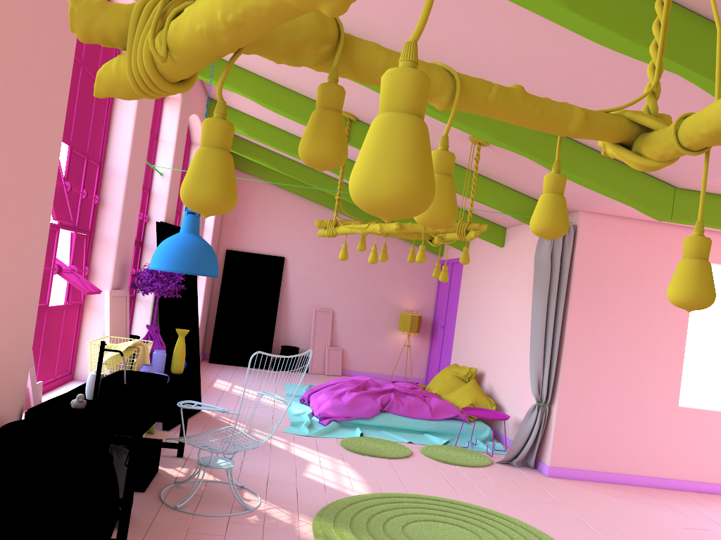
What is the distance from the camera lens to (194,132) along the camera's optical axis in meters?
8.72

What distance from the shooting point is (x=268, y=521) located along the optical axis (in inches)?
177

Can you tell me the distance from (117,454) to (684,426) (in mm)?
5983

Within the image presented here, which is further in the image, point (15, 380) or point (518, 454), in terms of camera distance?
point (518, 454)

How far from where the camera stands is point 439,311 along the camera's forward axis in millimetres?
12485

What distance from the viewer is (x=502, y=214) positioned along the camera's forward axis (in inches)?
333

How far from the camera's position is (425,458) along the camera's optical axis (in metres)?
6.90

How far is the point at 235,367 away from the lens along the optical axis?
1173cm

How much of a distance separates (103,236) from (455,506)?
12.1 feet

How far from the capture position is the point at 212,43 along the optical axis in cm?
106

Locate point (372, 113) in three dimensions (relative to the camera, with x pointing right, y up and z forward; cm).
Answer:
(13, 170, 647)

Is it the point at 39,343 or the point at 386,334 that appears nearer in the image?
the point at 39,343

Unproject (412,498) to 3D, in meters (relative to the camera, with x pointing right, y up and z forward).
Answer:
(0.44, -1.87, 5.27)

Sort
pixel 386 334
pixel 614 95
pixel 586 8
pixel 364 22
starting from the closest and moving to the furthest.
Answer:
pixel 586 8 → pixel 614 95 → pixel 364 22 → pixel 386 334

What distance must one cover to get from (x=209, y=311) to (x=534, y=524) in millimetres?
8453

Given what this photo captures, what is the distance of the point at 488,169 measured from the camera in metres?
6.76

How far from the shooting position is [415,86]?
0.71 metres

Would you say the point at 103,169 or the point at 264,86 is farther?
the point at 264,86

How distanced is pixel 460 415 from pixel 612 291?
8.48ft

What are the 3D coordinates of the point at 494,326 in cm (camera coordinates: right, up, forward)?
(195, -72, 910)

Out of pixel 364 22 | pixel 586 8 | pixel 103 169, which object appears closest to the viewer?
pixel 586 8

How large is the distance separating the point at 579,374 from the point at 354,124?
3.70 metres

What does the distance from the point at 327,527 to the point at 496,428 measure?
462 centimetres
